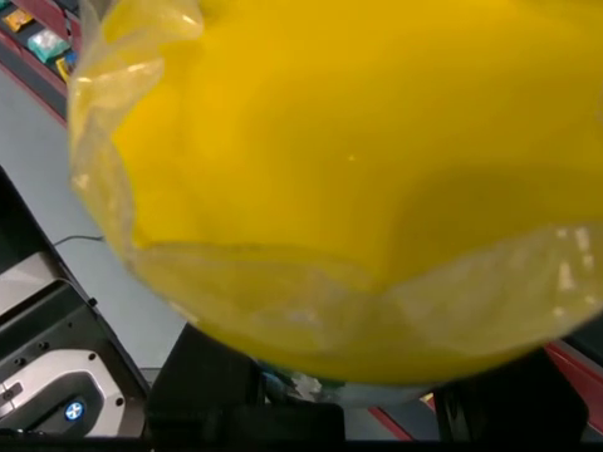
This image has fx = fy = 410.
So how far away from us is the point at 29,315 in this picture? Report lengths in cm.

46.1

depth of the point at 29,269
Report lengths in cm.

48.2

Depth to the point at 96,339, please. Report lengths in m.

0.457

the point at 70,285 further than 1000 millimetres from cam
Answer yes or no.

no

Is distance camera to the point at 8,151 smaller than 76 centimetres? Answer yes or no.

no

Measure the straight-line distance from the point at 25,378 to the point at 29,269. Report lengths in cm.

12.3

